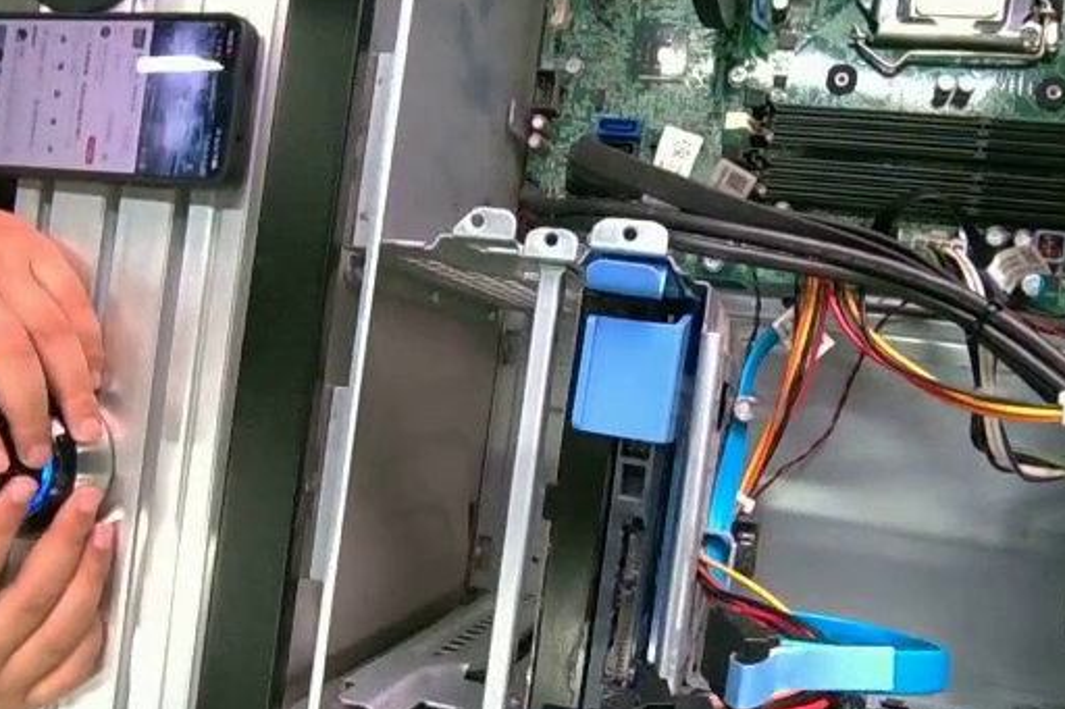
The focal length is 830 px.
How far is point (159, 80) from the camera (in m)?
0.381
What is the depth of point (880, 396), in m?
0.324
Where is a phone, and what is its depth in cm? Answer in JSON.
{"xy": [98, 94], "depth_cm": 38.9}
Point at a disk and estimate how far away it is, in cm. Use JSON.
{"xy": [618, 516], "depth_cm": 18.7}
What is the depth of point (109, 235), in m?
0.401
